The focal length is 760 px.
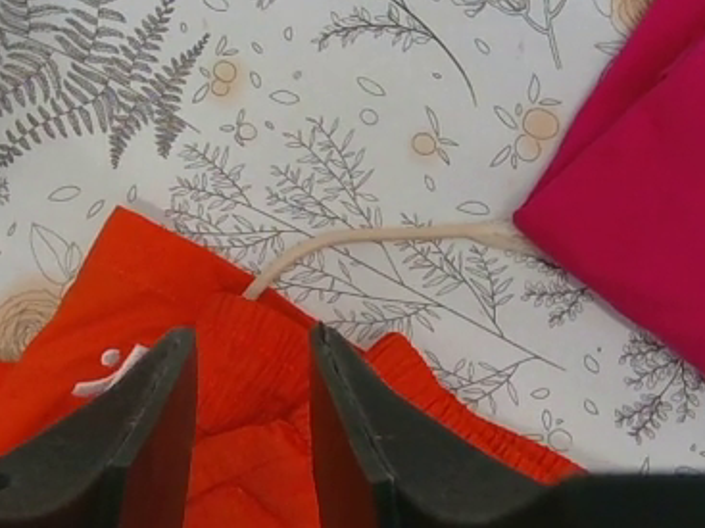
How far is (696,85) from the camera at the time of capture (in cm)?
25.3

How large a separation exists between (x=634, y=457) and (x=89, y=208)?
0.713 ft

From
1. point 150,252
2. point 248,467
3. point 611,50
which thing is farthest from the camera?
point 611,50

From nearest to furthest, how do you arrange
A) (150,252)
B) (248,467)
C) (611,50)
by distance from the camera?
1. (248,467)
2. (150,252)
3. (611,50)

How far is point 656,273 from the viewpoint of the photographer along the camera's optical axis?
0.264 metres

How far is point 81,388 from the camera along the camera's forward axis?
0.856ft

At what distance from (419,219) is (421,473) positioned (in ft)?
0.670

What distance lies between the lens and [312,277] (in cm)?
27.8

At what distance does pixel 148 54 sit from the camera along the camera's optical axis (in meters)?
0.277

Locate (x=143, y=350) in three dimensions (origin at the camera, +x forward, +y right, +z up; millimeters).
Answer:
(264, -75, -31)

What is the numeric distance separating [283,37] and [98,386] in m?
0.146

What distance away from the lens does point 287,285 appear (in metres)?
0.278

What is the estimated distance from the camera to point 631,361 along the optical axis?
282mm

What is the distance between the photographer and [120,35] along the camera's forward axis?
0.909 ft

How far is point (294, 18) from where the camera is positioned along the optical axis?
0.280 m

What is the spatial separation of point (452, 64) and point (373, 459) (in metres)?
0.222

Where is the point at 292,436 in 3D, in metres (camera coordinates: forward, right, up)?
(0.241, -0.019, -0.055)

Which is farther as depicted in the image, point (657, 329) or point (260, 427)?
point (657, 329)

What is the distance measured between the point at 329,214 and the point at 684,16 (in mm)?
141

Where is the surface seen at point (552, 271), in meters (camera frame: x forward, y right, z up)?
(0.281, 0.071, -0.003)

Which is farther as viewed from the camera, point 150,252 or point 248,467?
point 150,252

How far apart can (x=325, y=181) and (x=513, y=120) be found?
0.072 metres
